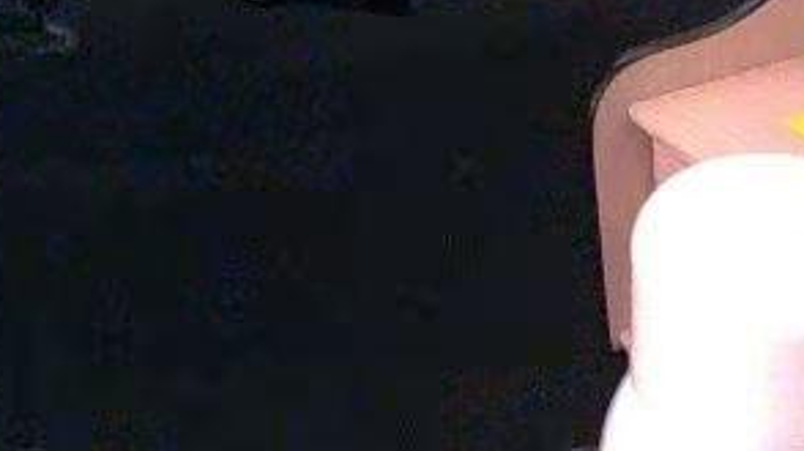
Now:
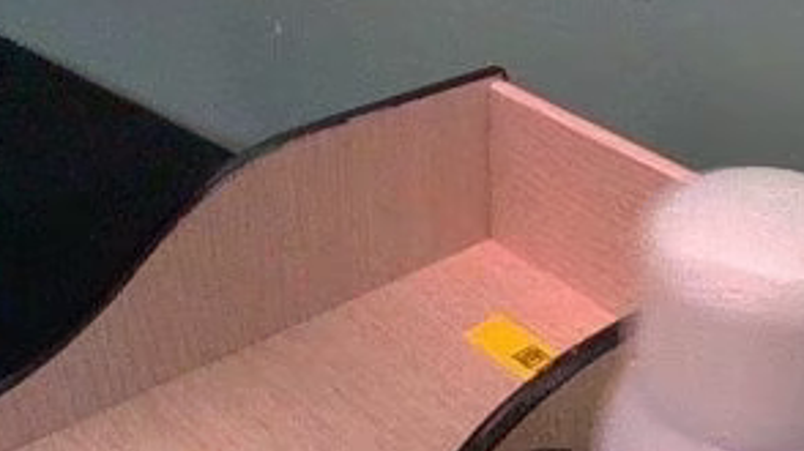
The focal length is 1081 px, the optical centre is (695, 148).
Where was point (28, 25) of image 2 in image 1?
out of view
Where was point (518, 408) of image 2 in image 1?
out of view
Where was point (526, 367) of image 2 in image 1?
out of view
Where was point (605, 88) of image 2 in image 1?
out of view
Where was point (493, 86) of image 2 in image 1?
out of view
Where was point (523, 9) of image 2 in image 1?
out of view
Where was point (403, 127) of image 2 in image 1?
out of view
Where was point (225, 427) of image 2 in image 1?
out of view
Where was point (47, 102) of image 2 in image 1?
out of view
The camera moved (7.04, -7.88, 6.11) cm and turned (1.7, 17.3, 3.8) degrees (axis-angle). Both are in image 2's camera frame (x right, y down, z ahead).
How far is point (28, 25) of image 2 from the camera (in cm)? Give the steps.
Same point in image 1: out of view, so can't triangulate
Depth ≈ 64.3 cm
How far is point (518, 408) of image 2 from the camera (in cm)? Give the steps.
Same point in image 1: out of view, so can't triangulate
Depth ≈ 20.4 cm
